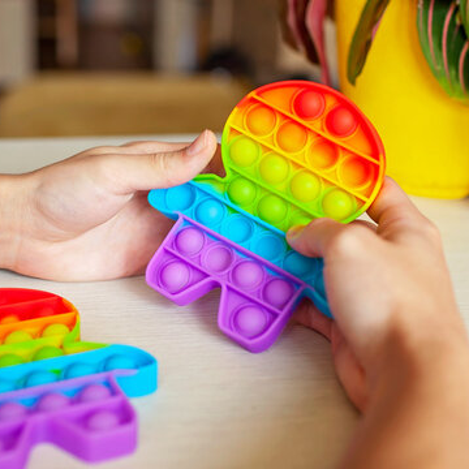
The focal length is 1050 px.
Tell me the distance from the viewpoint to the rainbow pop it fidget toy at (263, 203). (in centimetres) 59.6
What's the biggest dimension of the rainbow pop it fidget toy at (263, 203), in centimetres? 14.5
